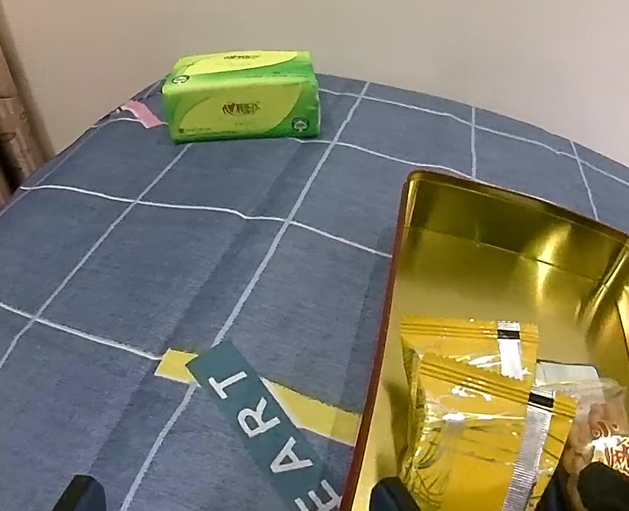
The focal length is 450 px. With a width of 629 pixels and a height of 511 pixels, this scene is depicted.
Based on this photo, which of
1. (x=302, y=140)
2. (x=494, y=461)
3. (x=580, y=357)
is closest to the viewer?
(x=494, y=461)

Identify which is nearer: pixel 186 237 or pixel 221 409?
pixel 221 409

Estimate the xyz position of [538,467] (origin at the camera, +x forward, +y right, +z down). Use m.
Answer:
(0.154, 0.095, 0.079)

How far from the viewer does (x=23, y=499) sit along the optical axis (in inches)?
6.25

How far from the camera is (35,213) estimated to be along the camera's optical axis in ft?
1.073

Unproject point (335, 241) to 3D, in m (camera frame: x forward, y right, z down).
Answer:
(0.302, 0.014, -0.009)

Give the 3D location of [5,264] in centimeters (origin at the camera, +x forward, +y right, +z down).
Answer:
(28.1, -22.7, -0.4)

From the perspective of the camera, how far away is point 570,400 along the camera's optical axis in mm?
167

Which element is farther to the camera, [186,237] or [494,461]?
[186,237]

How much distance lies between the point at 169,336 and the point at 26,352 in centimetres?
9.1

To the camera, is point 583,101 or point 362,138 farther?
point 583,101

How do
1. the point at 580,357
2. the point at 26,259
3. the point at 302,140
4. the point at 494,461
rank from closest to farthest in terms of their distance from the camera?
the point at 494,461 < the point at 580,357 < the point at 26,259 < the point at 302,140

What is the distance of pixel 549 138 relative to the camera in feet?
1.550

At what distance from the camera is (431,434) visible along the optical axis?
16.1 centimetres

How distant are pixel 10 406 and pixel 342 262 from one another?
0.217 meters

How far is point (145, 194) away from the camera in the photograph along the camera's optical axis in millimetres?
342

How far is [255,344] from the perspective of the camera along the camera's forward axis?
0.235 meters

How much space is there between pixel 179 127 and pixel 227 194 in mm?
104

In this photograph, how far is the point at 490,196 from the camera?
11.27 inches

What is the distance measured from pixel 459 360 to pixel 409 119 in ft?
1.054

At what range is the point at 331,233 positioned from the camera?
1.012ft

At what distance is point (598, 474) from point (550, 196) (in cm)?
29.7

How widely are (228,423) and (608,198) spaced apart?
0.424 metres
